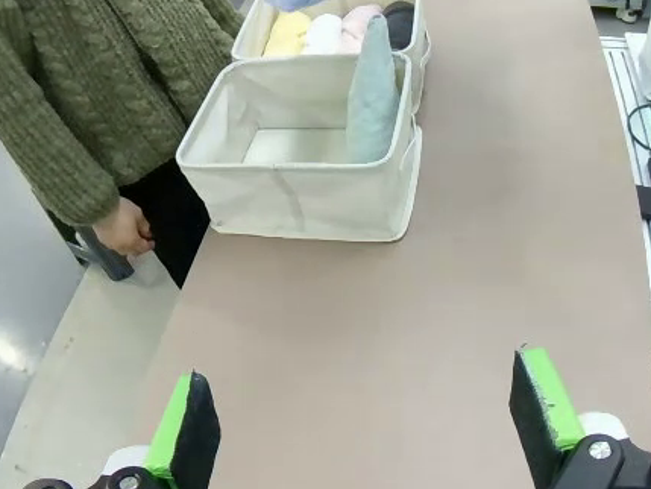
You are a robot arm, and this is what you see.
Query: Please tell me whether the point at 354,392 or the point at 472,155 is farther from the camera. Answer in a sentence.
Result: Looking at the point at 354,392 and the point at 472,155, the one further back is the point at 472,155.
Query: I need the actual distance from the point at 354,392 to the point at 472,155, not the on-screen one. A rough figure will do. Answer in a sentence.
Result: The point at 472,155 lies at a distance from the point at 354,392 of about 0.38 meters.
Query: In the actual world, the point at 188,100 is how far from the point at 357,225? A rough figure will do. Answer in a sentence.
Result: The straight-line distance between the point at 188,100 and the point at 357,225 is 0.36 meters.
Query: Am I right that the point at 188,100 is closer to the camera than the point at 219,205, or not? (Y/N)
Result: N
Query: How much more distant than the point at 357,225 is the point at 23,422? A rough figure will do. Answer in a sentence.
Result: Seen from the camera, the point at 23,422 lies further off than the point at 357,225 by about 0.95 meters.
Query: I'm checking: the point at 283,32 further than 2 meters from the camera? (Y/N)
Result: N
